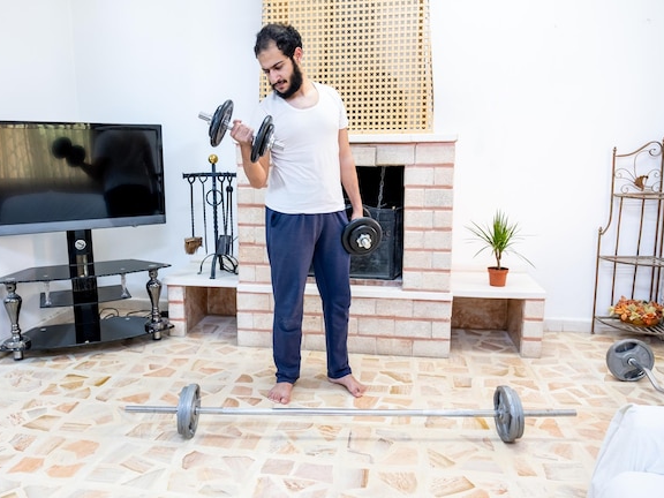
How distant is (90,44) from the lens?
3.46 m

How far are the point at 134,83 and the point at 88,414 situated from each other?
2.13 meters

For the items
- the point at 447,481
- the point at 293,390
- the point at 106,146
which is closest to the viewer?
the point at 447,481

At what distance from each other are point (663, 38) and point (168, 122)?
2.91 m

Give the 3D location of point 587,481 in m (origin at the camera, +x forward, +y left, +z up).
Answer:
(1.85, -0.86, -0.79)

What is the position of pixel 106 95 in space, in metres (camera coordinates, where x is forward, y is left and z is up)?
(3.50, 1.46, 1.00)

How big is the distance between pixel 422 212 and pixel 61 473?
1.98m

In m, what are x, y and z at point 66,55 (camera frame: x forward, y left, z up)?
(3.40, 1.67, 1.22)

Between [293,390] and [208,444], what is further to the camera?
[293,390]

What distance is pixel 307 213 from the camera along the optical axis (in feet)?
7.32

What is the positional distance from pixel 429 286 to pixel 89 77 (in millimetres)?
2534

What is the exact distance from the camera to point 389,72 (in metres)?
2.89

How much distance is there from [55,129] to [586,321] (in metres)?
3.22

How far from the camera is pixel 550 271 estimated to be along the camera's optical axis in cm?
328

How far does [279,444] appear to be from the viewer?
6.78ft

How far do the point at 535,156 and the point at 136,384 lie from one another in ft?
8.22

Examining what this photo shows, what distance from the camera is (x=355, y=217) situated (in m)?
2.38

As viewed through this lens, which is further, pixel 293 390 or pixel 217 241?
pixel 217 241

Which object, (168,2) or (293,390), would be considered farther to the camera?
(168,2)

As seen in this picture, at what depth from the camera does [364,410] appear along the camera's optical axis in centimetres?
209

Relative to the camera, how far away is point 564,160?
3.17 meters

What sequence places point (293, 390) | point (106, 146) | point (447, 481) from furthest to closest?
point (106, 146), point (293, 390), point (447, 481)

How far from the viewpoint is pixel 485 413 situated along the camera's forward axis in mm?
2043
